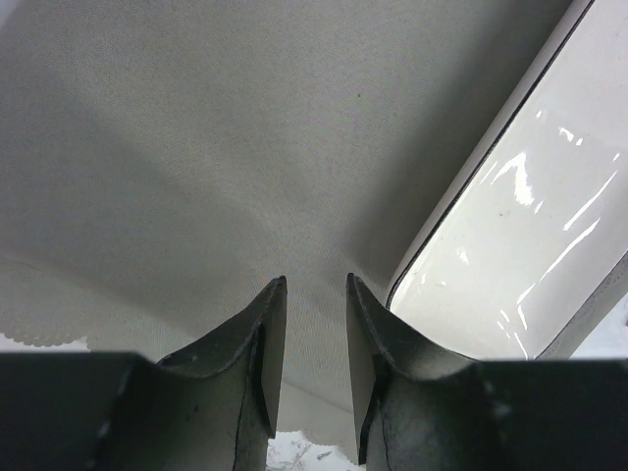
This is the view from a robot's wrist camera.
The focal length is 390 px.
point x=33, y=186-point x=313, y=219 closer to camera: point x=33, y=186
point x=487, y=287 / point x=345, y=80 distance (cm): 15.5
point x=345, y=80 observed depth (cm): 16.8
point x=145, y=157 range from camera (cm): 15.4
estimated depth of point x=221, y=277 (cm): 18.5
camera depth of point x=254, y=229 (cm): 18.1
